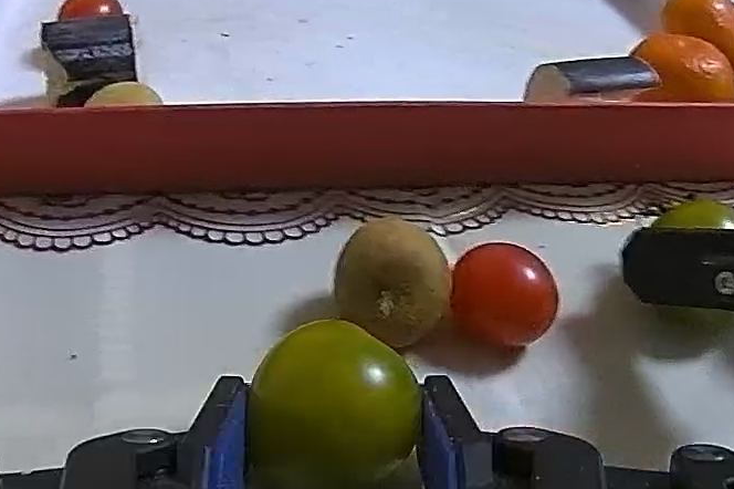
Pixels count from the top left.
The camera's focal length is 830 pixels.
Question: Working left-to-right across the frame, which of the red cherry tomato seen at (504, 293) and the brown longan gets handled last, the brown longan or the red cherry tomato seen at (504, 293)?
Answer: the red cherry tomato

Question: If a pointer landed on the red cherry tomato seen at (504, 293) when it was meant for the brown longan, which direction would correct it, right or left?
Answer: left

